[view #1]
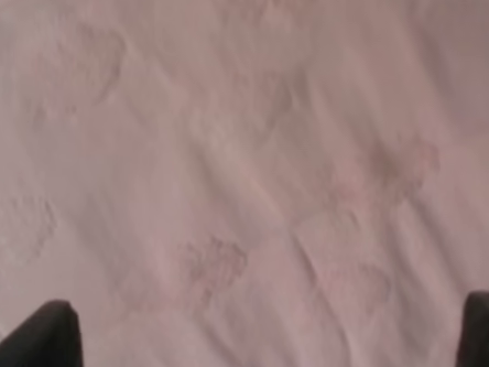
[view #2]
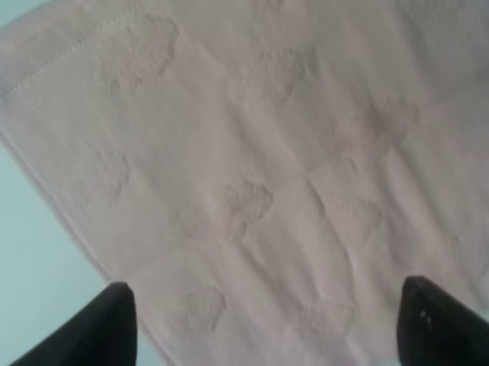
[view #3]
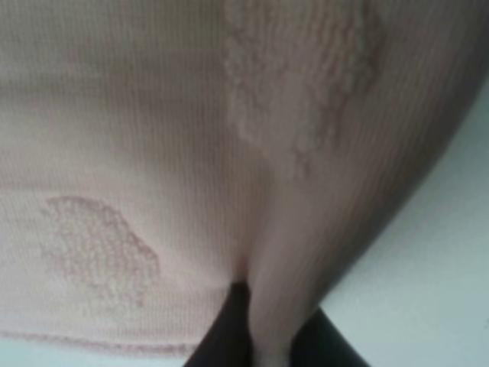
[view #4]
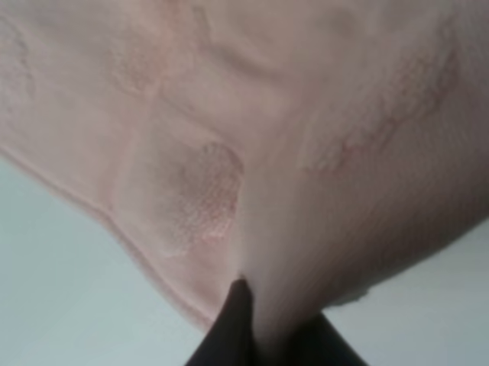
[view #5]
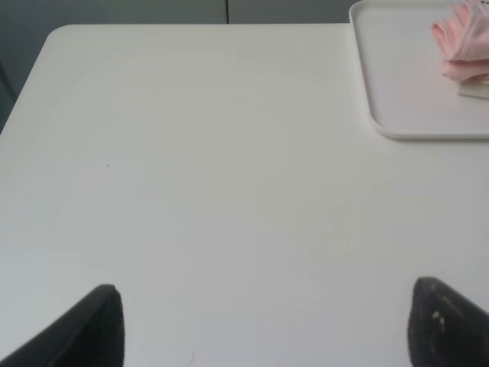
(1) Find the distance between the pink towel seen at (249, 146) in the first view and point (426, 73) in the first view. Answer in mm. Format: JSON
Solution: {"answer_mm": 65}
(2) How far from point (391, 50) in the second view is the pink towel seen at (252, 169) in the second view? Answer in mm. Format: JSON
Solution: {"answer_mm": 81}
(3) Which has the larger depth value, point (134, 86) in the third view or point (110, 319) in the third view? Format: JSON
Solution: {"answer": "point (110, 319) in the third view"}
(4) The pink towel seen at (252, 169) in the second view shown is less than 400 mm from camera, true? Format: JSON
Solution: {"answer": true}
